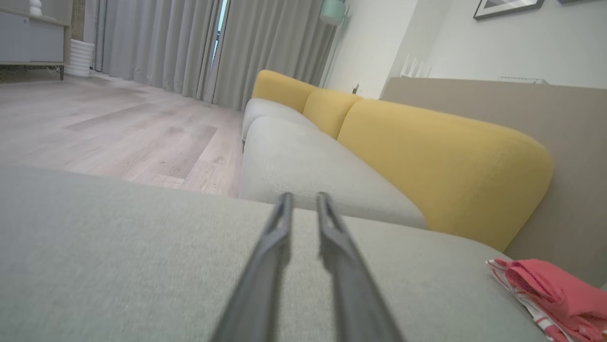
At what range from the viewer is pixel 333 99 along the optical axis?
6.111ft

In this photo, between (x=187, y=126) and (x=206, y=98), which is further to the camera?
(x=206, y=98)

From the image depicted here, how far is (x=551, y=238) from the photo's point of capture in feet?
2.267

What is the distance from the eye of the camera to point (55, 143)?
1.034 metres

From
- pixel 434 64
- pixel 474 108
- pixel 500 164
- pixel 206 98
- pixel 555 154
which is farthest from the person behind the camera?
pixel 206 98

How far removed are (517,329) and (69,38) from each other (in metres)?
3.229

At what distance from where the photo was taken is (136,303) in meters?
0.173

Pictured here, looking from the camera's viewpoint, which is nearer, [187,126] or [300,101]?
[187,126]

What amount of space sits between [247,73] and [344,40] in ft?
4.509

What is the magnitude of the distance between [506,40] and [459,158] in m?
1.046

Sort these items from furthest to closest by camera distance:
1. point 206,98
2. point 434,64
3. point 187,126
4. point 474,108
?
point 206,98 → point 187,126 → point 434,64 → point 474,108

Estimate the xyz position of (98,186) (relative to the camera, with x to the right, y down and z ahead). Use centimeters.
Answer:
(-27.8, 0.8, 30.8)

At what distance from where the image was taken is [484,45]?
1.327m

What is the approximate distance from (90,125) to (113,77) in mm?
2104

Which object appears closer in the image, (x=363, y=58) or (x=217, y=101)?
(x=363, y=58)

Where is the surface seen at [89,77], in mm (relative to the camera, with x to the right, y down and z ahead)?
(-2327, -1126, 2422)

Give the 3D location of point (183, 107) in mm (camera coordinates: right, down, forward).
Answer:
(-1287, -793, 2486)

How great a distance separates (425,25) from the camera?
1667 mm

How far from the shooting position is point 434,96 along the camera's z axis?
1297 mm

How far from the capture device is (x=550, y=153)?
0.743m

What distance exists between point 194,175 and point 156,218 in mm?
992

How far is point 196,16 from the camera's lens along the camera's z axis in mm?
2855

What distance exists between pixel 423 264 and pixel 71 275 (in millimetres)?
416
